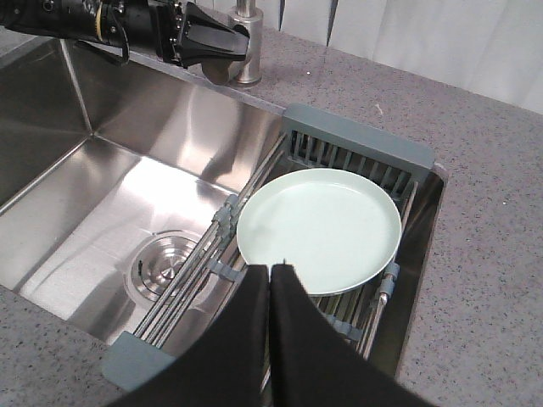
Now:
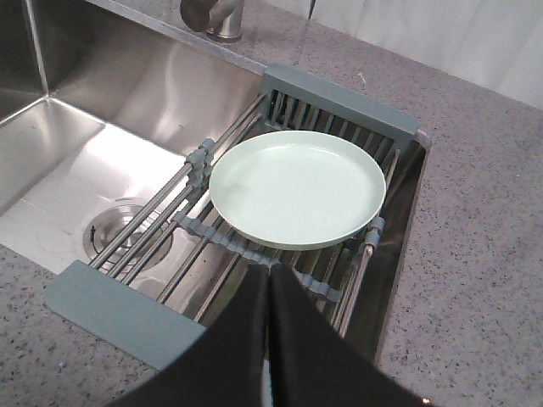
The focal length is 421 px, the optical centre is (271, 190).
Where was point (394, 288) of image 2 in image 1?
[406, 339]
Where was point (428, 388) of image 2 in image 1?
out of view
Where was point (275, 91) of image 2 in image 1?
[294, 131]
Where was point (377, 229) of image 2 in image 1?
[392, 276]
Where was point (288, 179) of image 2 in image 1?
[309, 218]
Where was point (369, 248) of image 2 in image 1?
[383, 296]
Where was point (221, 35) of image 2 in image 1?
[241, 80]
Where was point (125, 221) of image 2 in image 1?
[167, 254]
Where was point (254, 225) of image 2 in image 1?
hidden
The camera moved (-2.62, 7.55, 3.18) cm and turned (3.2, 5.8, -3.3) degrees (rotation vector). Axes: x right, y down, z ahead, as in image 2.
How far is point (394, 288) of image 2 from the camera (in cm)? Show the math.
Same point in image 1: (406, 339)
Lens distortion: small
With the camera's turn undone = (406, 339) rotated by (-3.2, -5.8, 3.3) degrees = (353, 368)
Parallax in y = 368 - 288 = 80 px
Pixels from centre = 368 - 190 = 178 px
Depth = (focal length × move down - pixels from centre × move ahead) / parallax = (421 × 7.55 - 178 × 3.18) / 80 = (3178.55 - 566.04) / 80 = 2612.51 / 80 = 32.7 cm
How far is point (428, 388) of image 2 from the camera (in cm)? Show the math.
Same point in image 1: out of view, so can't triangulate
Depth by eye ≈ 27.5 cm
